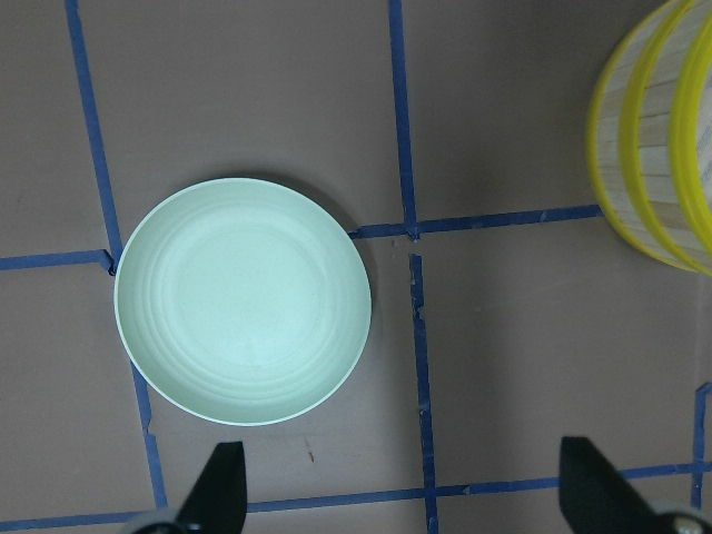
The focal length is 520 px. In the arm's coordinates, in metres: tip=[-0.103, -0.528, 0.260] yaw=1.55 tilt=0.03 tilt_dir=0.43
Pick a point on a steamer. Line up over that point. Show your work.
Steamer: at (656, 146)
Going straight down, the gripper lands at: (372, 297)
Offset right in the image ≈ 0.172 m
Offset up in the image ≈ 0.106 m
Image right, in the arm's axes = (cos(yaw), sin(yaw)) = (cos(1.55), sin(1.55)) = (0.021, 1.000)
Image up, in the arm's axes = (-sin(yaw), cos(yaw)) = (-1.000, 0.021)
Move = offset right × image right + offset up × image up = 0.172 × (0.021, 1.000) + 0.106 × (-1.000, 0.021) = (-0.102, 0.174) m
New position = tip + move = (-0.103, -0.528) + (-0.102, 0.174) = (-0.205, -0.354) m
Length of the move = √((-0.102)² + 0.174²) = 0.202 m
Lined up to begin with (within 0.02 m)? 0.202 ≥ 0.02, so no
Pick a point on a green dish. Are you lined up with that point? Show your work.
Green dish: at (243, 302)
Going straight down, the gripper lands at: (372, 297)
Offset right in the image ≈ -0.107 m
Offset up in the image ≈ -0.005 m
Image right, in the arm's axes = (cos(yaw), sin(yaw)) = (cos(1.55), sin(1.55)) = (0.021, 1.000)
Image up, in the arm's axes = (-sin(yaw), cos(yaw)) = (-1.000, 0.021)
Move = offset right × image right + offset up × image up = -0.107 × (0.021, 1.000) + (-0.005) × (-1.000, 0.021) = (0.003, -0.107) m
New position = tip + move = (-0.103, -0.528) + (0.003, -0.107) = (-0.100, -0.635) m
Length of the move = √(0.003² + (-0.107)²) = 0.107 m
Lined up (within 0.02 m)? 0.107 ≥ 0.02, so no
